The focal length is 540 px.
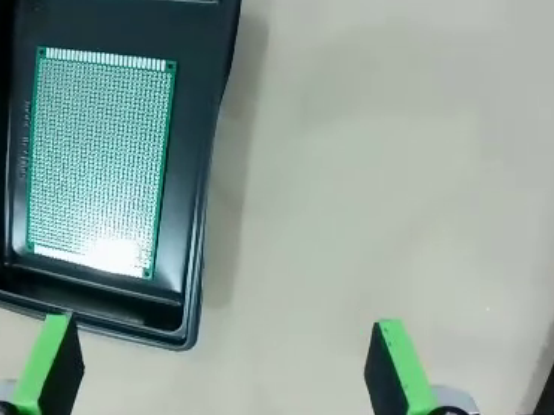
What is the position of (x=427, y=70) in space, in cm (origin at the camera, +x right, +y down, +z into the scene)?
(7.5, -6.6, 25.0)

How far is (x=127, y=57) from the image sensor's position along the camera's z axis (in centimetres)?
25.9

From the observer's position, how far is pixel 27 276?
28.9cm

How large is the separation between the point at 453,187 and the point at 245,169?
0.351 ft

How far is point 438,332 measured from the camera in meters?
0.28

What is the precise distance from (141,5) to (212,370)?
0.685 feet

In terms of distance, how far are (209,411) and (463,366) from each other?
0.15 meters

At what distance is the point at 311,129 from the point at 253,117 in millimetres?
30

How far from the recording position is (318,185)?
0.27 meters

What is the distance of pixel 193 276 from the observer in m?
0.26

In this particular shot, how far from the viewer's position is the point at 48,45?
26.0cm

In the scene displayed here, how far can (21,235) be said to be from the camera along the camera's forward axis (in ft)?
0.95

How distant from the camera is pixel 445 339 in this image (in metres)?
0.29

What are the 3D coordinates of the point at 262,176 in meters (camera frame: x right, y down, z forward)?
(-0.007, -0.015, 0.271)

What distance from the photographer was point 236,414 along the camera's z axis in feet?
1.02

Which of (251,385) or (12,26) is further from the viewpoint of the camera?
(251,385)

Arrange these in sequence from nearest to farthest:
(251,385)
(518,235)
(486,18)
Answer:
(486,18) < (518,235) < (251,385)

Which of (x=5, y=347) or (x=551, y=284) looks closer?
(x=551, y=284)

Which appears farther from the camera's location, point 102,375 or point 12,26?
point 102,375

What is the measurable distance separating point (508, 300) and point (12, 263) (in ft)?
0.95

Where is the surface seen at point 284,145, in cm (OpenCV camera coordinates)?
(0.4, -3.1, 26.5)

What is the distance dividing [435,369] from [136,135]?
0.21 meters

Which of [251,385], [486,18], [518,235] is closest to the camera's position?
[486,18]
